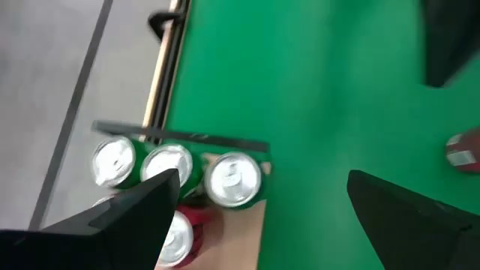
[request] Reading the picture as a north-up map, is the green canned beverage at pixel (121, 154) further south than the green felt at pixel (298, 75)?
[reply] yes
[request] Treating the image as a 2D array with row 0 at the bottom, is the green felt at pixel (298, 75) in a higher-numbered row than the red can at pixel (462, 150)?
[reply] yes
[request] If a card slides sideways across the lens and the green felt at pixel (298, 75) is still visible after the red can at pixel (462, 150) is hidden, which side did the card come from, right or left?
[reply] right
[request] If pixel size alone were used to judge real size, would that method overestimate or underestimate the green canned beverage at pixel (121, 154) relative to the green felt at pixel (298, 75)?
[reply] overestimate
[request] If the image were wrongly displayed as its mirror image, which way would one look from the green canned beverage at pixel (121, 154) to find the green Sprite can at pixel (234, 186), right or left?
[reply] left
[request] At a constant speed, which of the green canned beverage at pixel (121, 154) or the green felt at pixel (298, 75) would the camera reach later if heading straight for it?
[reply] the green felt
